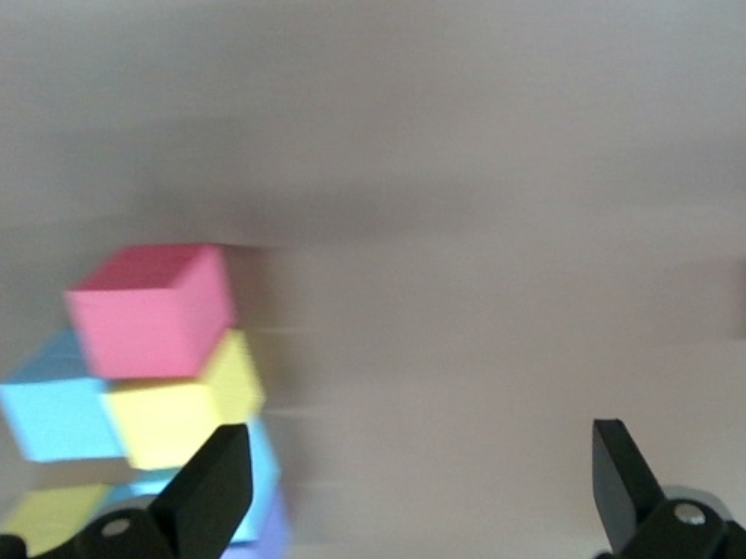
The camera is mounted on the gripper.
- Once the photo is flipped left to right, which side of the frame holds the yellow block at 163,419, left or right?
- Right
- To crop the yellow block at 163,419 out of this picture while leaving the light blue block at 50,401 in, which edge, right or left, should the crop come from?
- Right
